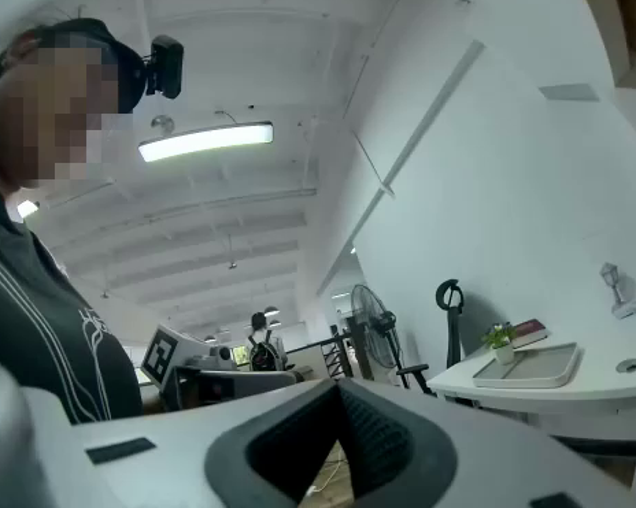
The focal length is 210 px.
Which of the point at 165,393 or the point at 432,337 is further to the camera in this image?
the point at 432,337

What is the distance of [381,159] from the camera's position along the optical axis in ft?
5.26

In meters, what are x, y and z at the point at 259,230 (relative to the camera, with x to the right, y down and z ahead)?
(-1.154, -0.464, 4.072)

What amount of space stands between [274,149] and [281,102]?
74.9 cm

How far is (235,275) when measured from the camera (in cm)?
506.5

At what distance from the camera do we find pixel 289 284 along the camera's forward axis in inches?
224.88

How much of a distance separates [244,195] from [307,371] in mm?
2668

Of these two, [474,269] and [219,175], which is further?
[219,175]

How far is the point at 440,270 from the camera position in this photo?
1.25 meters

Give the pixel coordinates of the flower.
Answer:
(499, 337)

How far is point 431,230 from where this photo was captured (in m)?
1.29

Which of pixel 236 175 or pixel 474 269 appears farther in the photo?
pixel 236 175

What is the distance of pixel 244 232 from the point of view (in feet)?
13.14

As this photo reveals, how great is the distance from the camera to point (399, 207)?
1582 mm

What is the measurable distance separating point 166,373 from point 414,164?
162.7 cm

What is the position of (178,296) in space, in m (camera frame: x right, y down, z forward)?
(-3.644, 1.047, 4.886)

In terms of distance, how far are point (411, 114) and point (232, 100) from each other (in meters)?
1.71

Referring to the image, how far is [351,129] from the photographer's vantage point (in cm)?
196.8
